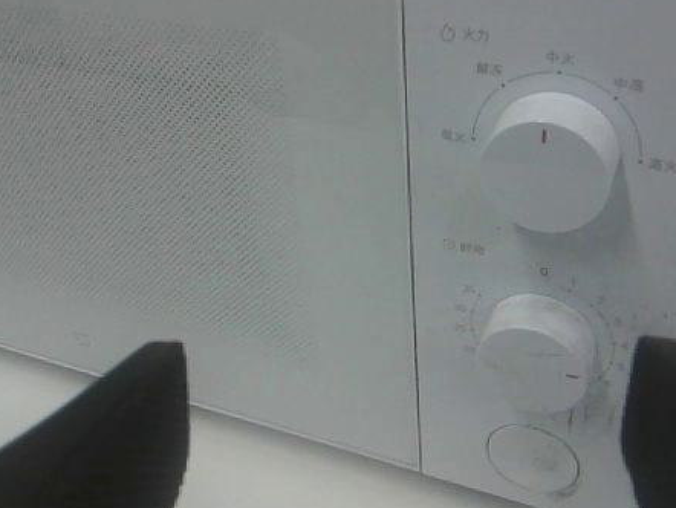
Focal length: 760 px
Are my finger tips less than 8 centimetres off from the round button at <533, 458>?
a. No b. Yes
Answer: a
